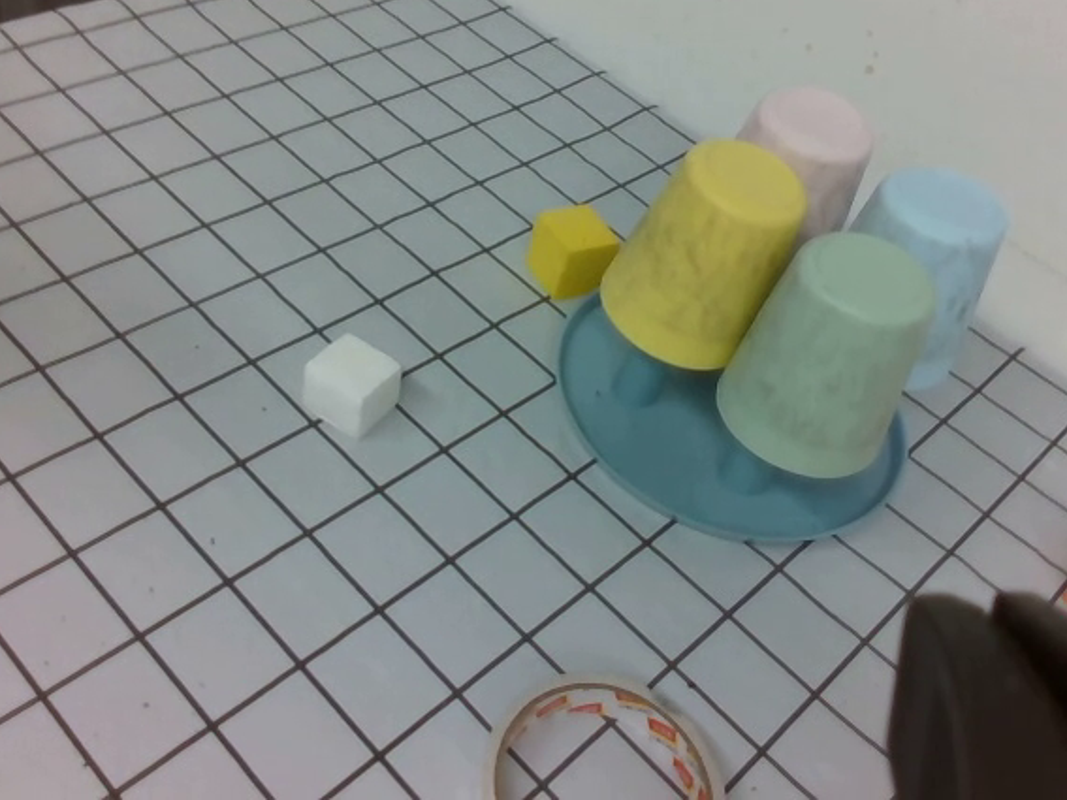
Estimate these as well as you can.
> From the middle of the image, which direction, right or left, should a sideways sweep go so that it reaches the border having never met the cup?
Left
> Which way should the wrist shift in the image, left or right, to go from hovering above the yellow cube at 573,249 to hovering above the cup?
Right
